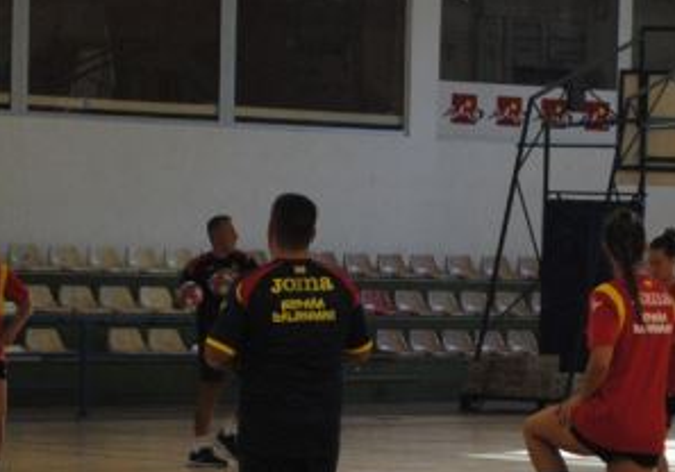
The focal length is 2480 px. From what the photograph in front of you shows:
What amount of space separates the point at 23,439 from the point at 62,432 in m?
1.14

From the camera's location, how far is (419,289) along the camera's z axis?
3075 centimetres

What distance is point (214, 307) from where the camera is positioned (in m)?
19.7

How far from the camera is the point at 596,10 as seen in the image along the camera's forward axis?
32.5m

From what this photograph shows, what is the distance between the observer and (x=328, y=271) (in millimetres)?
10054

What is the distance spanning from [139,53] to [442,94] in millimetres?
4180

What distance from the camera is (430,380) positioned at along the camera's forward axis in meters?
30.5

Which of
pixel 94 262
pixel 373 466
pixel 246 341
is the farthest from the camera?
pixel 94 262

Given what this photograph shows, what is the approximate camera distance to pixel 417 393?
100 ft

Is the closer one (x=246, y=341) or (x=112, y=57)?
(x=246, y=341)

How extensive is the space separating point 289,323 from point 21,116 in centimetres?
1918

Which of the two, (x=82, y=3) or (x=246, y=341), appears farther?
(x=82, y=3)

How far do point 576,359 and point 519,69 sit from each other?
872cm

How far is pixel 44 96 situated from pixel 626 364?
19201 mm

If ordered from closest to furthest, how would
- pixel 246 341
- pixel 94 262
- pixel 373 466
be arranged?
pixel 246 341
pixel 373 466
pixel 94 262

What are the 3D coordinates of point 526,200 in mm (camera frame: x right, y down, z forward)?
(2439, -457, 32046)

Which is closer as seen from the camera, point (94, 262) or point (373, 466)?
point (373, 466)

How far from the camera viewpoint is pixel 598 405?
10.4m

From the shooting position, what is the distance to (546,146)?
2744 centimetres

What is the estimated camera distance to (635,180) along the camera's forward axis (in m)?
29.0

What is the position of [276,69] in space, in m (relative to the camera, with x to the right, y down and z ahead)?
(-0.74, -2.03, 30.35)

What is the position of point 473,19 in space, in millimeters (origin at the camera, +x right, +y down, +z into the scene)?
(1755, -2792, 31970)

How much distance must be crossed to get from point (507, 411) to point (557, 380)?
0.81m
